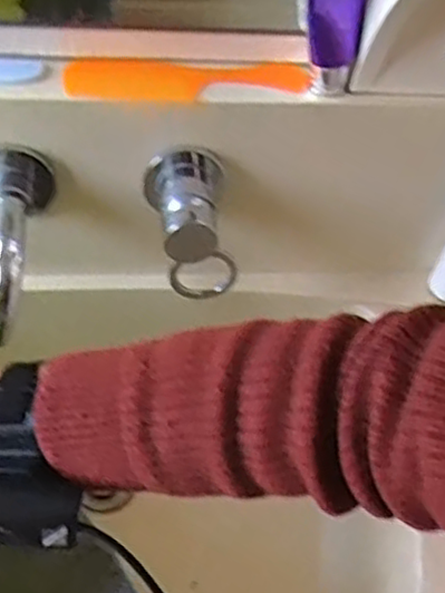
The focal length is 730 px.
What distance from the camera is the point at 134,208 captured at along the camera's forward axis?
629mm

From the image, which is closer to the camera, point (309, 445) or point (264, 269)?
point (309, 445)

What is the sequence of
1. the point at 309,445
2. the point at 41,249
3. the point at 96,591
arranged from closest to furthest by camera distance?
the point at 309,445
the point at 96,591
the point at 41,249

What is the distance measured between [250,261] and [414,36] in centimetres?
23.7

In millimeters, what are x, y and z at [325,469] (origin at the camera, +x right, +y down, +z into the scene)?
(48, 82, 343)

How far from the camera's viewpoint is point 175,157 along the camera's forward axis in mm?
613

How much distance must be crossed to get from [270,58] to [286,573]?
1.518 ft

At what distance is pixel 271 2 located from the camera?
94.5 cm

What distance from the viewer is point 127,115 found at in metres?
0.570

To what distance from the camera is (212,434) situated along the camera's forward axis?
34.9cm

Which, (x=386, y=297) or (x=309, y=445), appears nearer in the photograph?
(x=309, y=445)

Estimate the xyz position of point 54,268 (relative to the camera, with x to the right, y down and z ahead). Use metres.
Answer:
(-0.156, -0.025, 0.676)

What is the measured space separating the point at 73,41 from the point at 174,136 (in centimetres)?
10.2

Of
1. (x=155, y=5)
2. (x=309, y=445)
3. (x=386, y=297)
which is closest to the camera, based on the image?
(x=309, y=445)

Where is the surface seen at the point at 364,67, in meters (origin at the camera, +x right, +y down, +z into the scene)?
(0.106, -0.172, 0.577)

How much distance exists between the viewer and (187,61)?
577 mm

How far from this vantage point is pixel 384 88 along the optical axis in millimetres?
586

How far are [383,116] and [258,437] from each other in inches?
13.23

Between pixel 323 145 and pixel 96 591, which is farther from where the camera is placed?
pixel 323 145

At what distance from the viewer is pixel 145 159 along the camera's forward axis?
1.992 ft

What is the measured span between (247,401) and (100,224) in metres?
0.327

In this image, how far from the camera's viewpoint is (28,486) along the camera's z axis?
36.8cm

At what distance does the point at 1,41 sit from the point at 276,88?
21.0 centimetres
